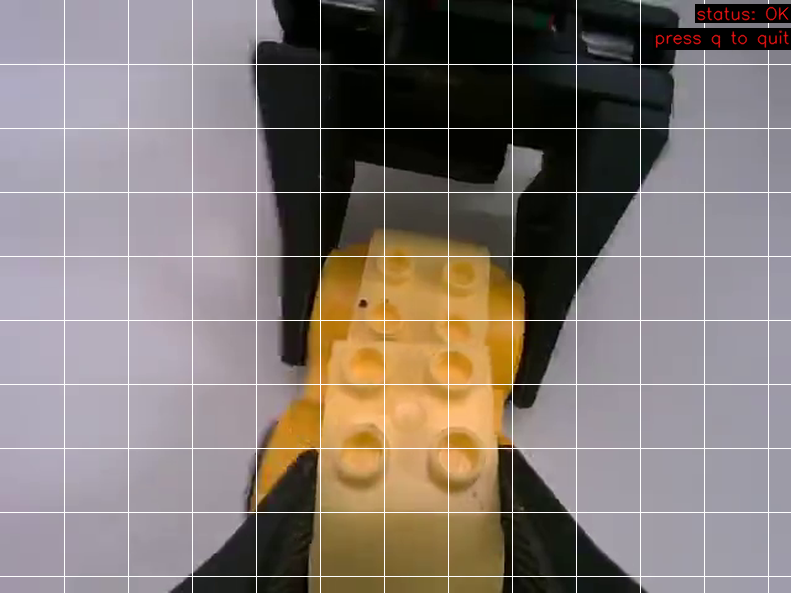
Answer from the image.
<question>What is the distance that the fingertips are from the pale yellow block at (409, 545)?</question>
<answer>1.8 centimeters</answer>
